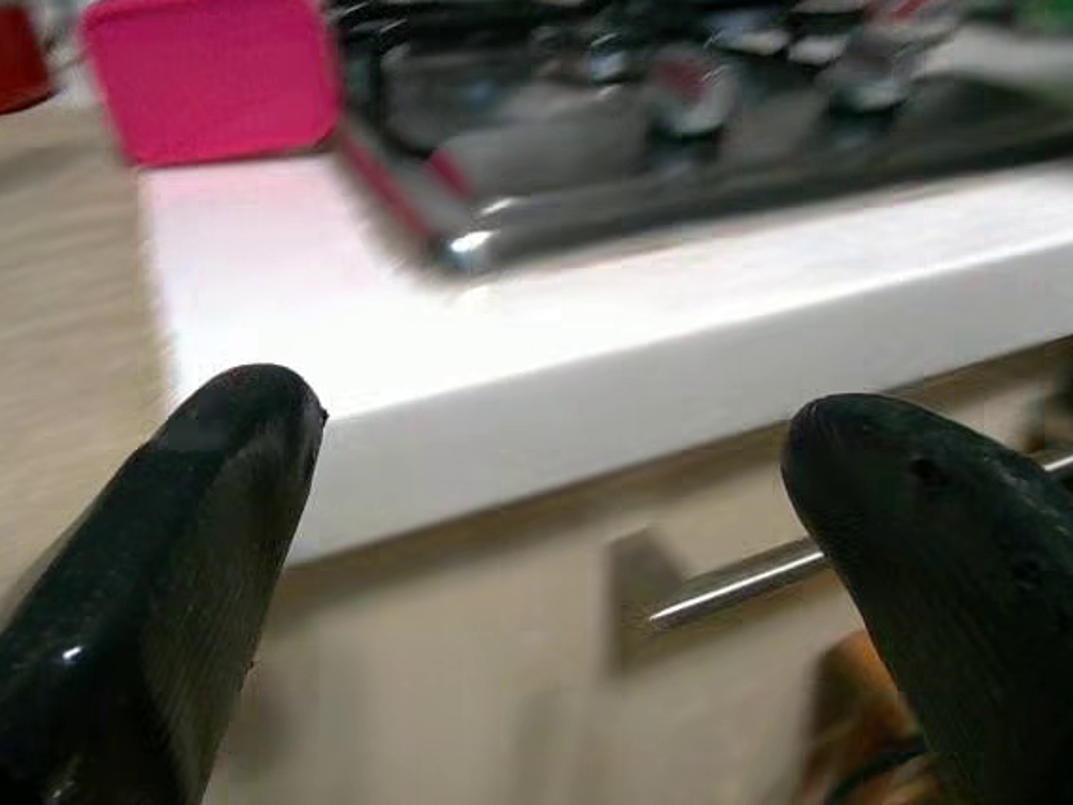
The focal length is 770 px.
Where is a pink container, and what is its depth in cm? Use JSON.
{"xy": [212, 70], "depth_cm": 31.3}
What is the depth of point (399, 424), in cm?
17.3
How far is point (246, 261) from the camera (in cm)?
22.9
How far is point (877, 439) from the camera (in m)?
0.08
